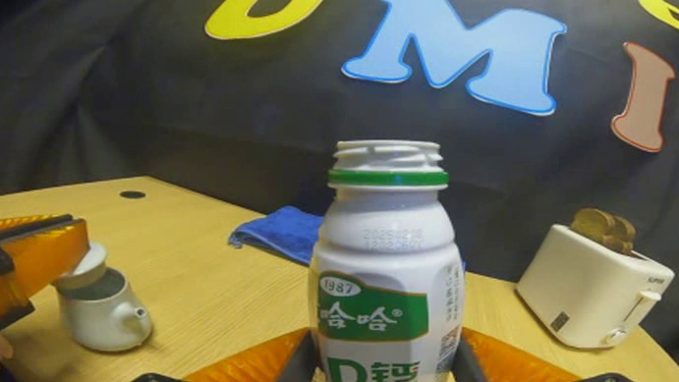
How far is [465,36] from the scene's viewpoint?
468mm

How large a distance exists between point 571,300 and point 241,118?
667mm

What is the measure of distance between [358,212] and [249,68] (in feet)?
1.790

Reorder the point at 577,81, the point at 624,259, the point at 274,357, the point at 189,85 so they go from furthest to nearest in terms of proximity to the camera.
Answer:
the point at 189,85 → the point at 577,81 → the point at 624,259 → the point at 274,357

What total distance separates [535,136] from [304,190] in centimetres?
44.8

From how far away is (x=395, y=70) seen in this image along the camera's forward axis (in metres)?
0.510

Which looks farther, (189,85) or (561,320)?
(189,85)

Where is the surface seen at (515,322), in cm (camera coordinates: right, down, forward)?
(25.7, 21.9, 37.1)

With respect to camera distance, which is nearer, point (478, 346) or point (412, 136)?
point (478, 346)

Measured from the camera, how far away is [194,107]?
1.962 feet

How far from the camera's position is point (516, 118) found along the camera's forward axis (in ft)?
1.548

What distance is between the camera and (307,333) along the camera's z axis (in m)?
0.135

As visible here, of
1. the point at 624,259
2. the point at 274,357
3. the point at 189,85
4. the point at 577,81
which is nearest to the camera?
the point at 274,357

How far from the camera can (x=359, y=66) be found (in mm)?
520

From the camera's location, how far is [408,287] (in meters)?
0.092

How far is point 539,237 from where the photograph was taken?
50.8 cm

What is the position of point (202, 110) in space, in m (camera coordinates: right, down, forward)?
(-0.290, -0.195, 0.595)

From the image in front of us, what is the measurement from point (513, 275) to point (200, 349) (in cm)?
57.9

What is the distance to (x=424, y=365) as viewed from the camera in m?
0.098

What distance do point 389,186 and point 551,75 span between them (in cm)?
55.2

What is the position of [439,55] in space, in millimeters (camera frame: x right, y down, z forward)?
(167, -278, 487)

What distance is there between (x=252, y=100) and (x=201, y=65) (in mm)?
156
